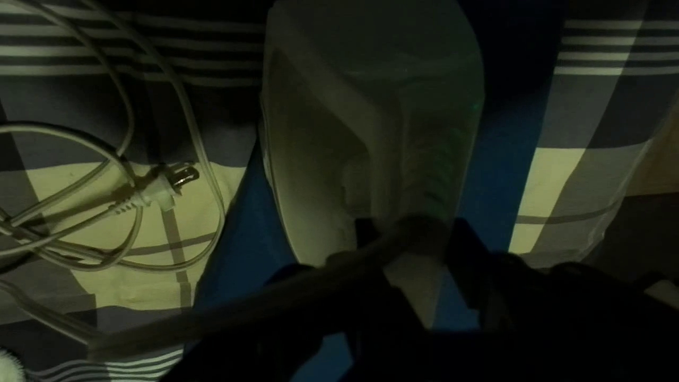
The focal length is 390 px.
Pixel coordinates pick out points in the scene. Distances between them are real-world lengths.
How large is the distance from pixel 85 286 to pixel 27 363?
0.11m

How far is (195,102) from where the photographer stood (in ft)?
0.79

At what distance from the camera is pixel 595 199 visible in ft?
1.19

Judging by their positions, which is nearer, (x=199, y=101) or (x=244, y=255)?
(x=199, y=101)

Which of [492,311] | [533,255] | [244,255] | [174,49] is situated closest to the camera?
[492,311]

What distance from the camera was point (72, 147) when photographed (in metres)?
0.24

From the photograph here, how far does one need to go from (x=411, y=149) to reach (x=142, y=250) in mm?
246

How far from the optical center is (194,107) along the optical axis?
0.798 ft

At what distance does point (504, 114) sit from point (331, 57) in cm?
17.4

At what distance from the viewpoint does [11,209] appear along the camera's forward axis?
258 millimetres

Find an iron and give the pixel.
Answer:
(322, 170)

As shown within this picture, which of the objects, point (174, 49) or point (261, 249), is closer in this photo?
point (174, 49)

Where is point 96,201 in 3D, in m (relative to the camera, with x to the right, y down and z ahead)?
(-0.169, 0.006, 0.268)

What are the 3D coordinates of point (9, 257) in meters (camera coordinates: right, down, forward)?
(-0.237, 0.045, 0.278)

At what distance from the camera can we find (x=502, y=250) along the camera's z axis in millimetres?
368

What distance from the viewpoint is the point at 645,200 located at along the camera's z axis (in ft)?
4.65

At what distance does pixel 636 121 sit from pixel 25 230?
1.528 feet

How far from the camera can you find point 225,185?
28.3 centimetres
